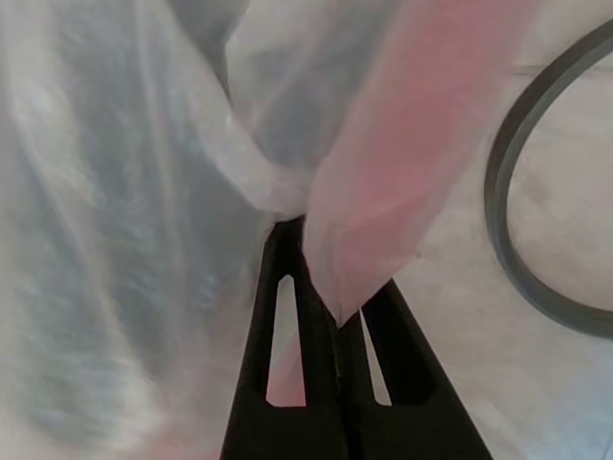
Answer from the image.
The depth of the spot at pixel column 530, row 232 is seventeen inches.
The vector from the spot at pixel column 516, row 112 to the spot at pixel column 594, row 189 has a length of three inches.
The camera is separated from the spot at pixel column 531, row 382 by twenty inches.
